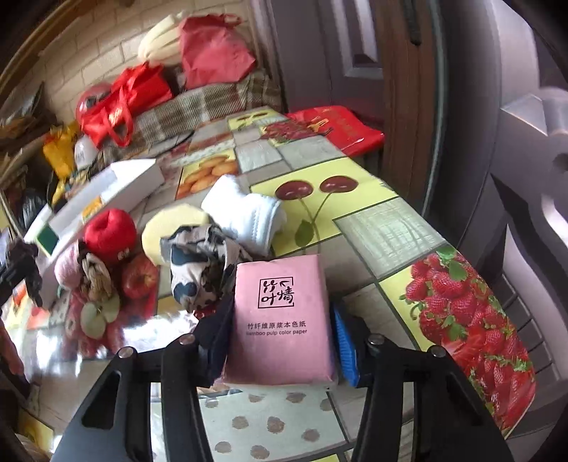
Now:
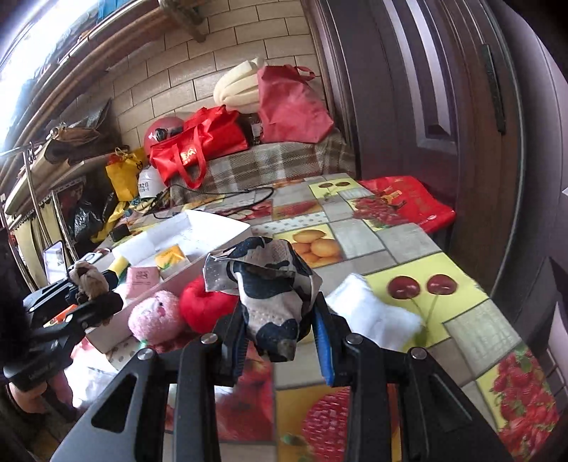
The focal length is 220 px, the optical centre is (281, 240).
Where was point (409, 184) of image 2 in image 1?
[338, 113]
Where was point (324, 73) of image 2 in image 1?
[251, 17]
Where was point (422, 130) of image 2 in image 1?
[349, 60]
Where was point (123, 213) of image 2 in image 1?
[64, 188]
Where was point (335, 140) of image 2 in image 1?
[257, 77]
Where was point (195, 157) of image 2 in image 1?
[122, 116]
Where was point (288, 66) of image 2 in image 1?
[213, 15]
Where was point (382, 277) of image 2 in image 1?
[273, 183]
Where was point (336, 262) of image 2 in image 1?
hidden
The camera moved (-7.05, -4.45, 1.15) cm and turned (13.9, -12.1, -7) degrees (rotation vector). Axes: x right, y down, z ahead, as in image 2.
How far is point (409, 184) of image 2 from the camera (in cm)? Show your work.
In image 1: (338, 113)
Lens distortion: too large to triangulate
Depth by eye ≈ 63.5 cm
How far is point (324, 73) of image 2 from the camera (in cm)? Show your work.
In image 1: (251, 17)
Lens distortion: too large to triangulate
Depth by eye ≈ 73.2 cm
